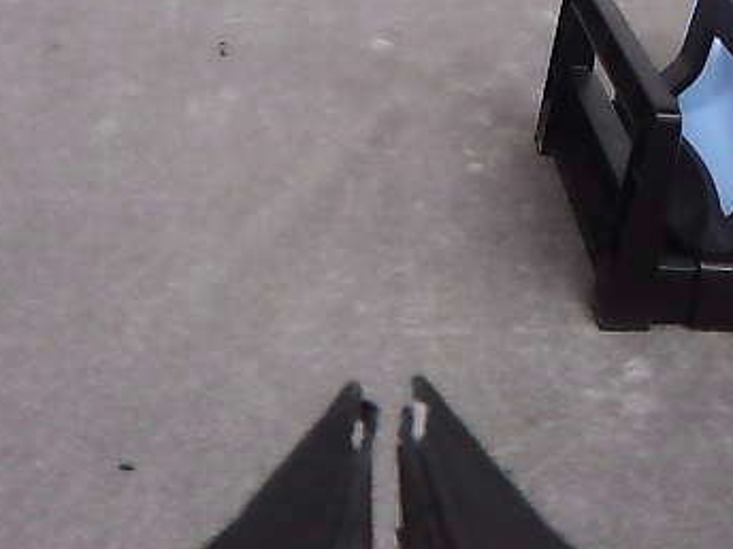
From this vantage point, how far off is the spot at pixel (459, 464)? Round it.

Its depth is about 10 cm.

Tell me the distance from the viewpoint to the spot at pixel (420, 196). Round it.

Depth: 37 cm.

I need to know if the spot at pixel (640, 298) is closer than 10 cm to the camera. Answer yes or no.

No

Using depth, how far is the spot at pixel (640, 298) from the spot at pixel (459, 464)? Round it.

Looks like 22 cm.

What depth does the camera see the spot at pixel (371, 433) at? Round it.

Roughly 11 cm.

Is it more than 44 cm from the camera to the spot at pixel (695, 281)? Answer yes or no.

No

